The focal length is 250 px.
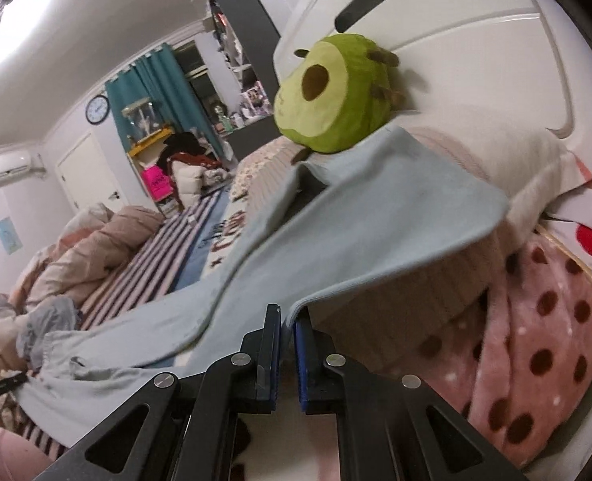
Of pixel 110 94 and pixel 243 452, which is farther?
pixel 110 94

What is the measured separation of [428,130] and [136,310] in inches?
22.62

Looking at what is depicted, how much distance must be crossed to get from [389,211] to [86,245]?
3.493ft

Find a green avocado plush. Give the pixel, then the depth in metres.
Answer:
(332, 101), 0.407 metres

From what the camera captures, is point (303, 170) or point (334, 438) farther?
point (303, 170)

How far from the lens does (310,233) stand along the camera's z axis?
0.178m

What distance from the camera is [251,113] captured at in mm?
1422

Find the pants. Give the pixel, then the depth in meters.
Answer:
(348,241), 0.164 meters

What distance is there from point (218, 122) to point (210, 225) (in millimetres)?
2461

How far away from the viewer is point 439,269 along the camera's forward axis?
0.152 m

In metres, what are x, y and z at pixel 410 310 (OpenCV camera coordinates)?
(0.080, 0.048, 0.153)

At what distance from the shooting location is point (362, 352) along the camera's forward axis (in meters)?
0.152

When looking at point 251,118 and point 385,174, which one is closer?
point 385,174

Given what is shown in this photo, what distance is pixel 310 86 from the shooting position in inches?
17.50

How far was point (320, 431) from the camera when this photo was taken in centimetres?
12.3

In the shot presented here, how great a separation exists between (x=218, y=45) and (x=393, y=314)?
3400 mm

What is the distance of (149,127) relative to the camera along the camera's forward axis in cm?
228.2

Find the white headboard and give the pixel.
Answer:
(468,65)

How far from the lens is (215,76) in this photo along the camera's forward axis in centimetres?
243.9

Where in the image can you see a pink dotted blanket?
[540,345]

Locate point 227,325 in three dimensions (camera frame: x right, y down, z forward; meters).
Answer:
(-0.050, 0.062, 0.167)
